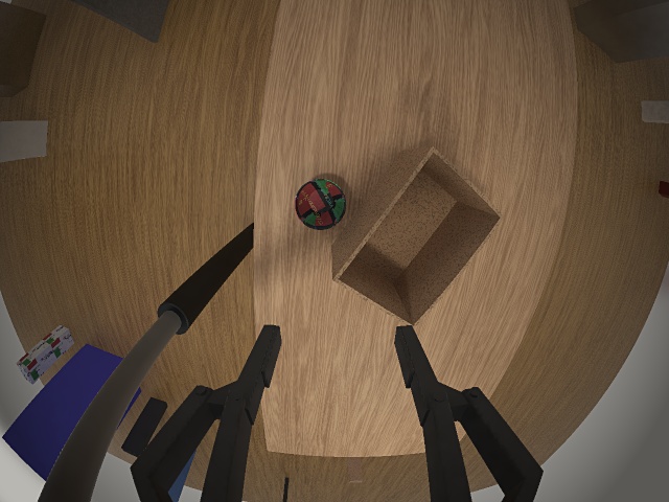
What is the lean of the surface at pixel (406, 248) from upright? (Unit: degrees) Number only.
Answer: 90
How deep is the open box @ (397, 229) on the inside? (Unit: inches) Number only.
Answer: 5.9
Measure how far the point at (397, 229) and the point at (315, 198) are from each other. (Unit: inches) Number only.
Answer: 6.5
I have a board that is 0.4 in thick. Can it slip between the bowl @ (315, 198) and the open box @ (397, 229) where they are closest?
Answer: yes
